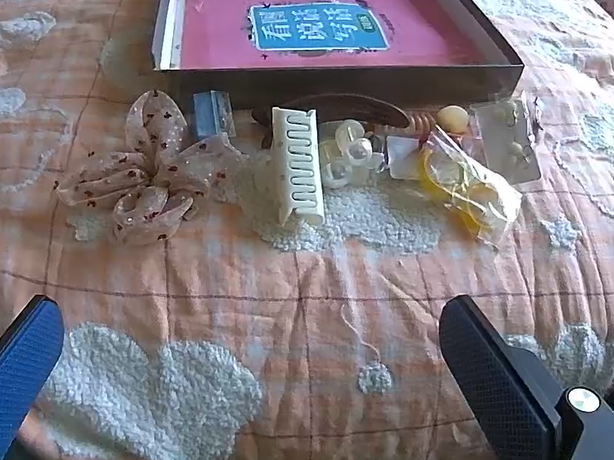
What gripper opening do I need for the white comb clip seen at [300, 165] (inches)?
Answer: I'd put it at 1.1 in.
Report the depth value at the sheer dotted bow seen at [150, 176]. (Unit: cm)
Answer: I'd estimate 28.3 cm.
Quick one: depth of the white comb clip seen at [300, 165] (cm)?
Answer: Roughly 27.4 cm from the viewpoint.
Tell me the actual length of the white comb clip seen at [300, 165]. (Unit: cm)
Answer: around 6.8 cm
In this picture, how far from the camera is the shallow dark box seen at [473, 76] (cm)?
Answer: Depth: 32.7 cm.
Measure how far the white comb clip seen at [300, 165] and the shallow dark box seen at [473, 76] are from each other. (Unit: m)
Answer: That's roughly 0.174 m.
